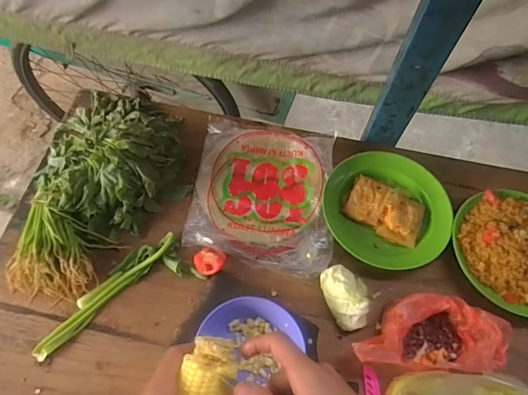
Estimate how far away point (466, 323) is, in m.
0.568
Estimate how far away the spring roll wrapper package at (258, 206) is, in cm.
71.1
